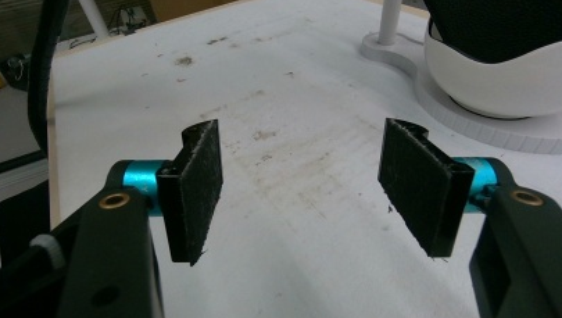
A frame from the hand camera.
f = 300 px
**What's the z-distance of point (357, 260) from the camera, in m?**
0.182 meters.

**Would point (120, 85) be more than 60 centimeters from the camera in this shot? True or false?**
False.

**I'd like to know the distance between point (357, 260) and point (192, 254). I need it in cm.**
12.7 centimeters.

